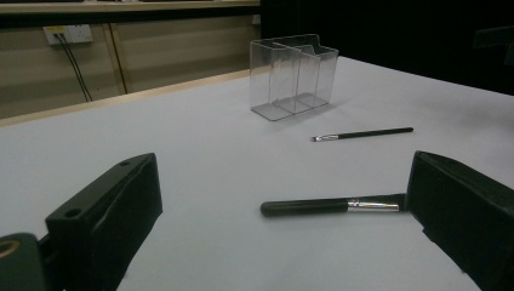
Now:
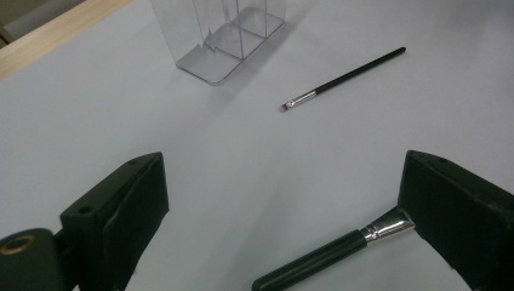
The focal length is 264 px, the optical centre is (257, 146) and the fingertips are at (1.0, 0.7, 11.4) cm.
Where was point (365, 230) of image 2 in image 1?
[349, 199]
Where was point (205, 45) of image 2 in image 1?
[272, 103]
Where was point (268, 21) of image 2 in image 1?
[316, 100]
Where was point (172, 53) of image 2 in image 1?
[250, 103]
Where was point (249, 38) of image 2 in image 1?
[301, 105]
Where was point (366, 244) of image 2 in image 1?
[347, 208]
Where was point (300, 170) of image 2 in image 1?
[313, 169]
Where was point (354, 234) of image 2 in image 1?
[340, 199]
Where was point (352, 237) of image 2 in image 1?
[337, 200]
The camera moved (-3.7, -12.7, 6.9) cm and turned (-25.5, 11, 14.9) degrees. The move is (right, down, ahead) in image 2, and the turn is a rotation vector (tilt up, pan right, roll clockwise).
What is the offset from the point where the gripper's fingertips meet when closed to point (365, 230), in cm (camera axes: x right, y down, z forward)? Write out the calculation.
In image 1: (349, 199)
Lens distortion: small
With the camera's turn undone = (349, 199) rotated by (25.5, -11, -14.9) degrees = (291, 62)
Shift in y = 62 - 230 = -168 px
Pixels from centre = 62 - 146 = -84 px
Depth = (focal length × move down - pixels from centre × move ahead) / shift = (264 × (-12.7) - (-84) × 6.9) / (-168) = (-3352.8 - (-579.6)) / (-168) = -2773.2 / (-168) = 16.5 cm
Right of the camera = (x - centre x) × depth / focal length = (365 - 257) × 16.5 / 264 = 6.8 cm
Down from the camera = (y - centre y) × depth / focal length = (230 - 146) × 16.5 / 264 = 5.2 cm
Offset = (right, down, depth) - fingertips = (6.8, 5.2, 16.5) - (1.0, 0.7, 11.4) = (5.8, 4.5, 5.1) cm
Is that point where the fingertips would close? no
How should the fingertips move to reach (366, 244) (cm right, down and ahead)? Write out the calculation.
In image 1: (347, 208)
Lens distortion: small
With the camera's turn undone = (347, 208) rotated by (25.5, -11, -14.9) degrees = (291, 71)
Shift in y = 71 - 244 = -173 px
Pixels from centre = 71 - 146 = -75 px
Depth = (focal length × move down - pixels from centre × move ahead) / shift = (264 × (-12.7) - (-75) × 6.9) / (-173) = (-3352.8 - (-517.5)) / (-173) = -2835.3 / (-173) = 16.4 cm
Right of the camera = (x - centre x) × depth / focal length = (366 - 257) × 16.4 / 264 = 6.8 cm
Down from the camera = (y - centre y) × depth / focal length = (244 - 146) × 16.4 / 264 = 6.1 cm
Offset = (right, down, depth) - fingertips = (6.8, 6.1, 16.4) - (1.0, 0.7, 11.4) = (5.8, 5.4, 5.0) cm
Is that point where the fingertips would close? no
